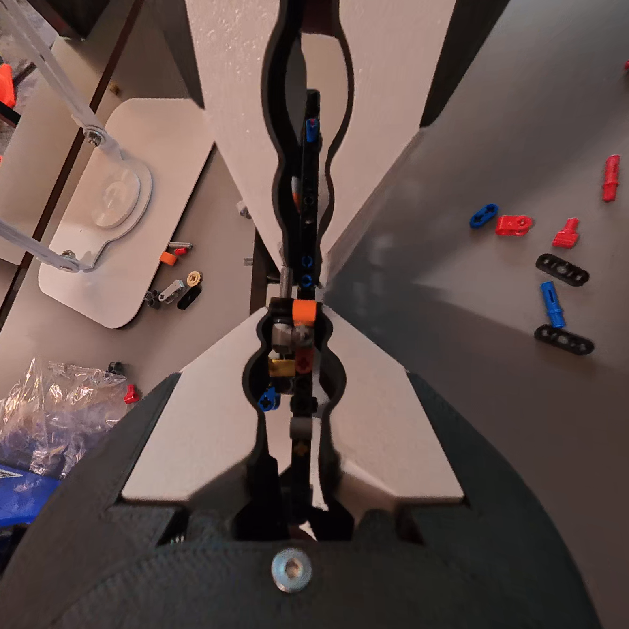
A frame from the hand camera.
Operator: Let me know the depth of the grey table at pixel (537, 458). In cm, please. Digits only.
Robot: 15.7
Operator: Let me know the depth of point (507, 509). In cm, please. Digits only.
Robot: 6.0
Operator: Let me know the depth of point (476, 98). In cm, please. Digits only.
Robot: 22.3
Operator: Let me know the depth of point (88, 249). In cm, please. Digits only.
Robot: 31.4
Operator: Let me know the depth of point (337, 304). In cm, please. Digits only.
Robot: 21.5
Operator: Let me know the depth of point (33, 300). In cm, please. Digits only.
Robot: 33.6
